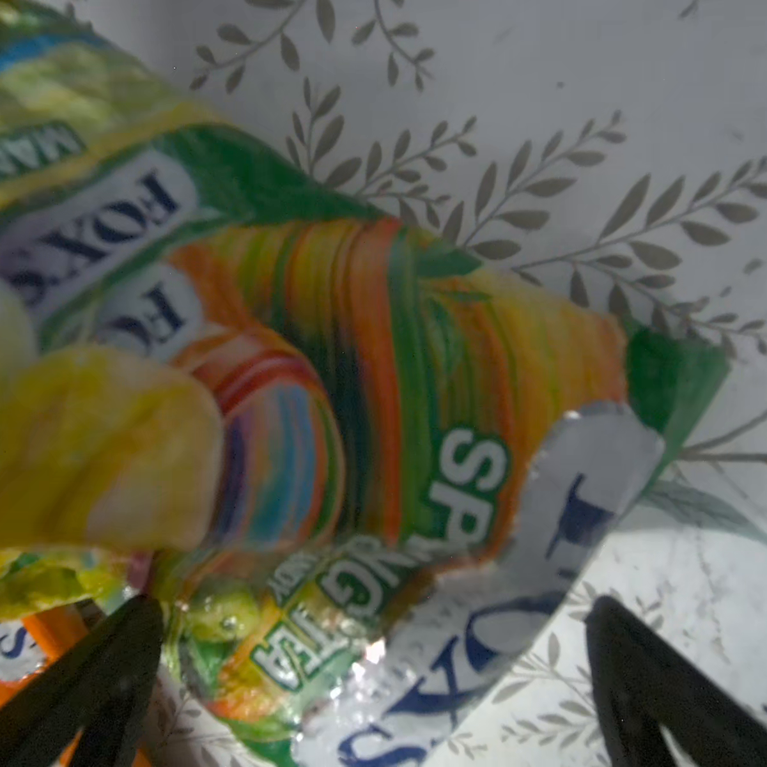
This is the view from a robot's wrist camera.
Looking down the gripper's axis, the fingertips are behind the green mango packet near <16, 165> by 0.9 centimeters.
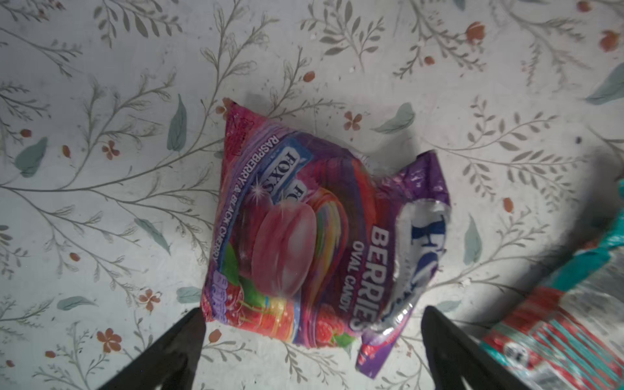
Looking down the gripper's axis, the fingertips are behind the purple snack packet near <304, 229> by 2.2 centimeters.
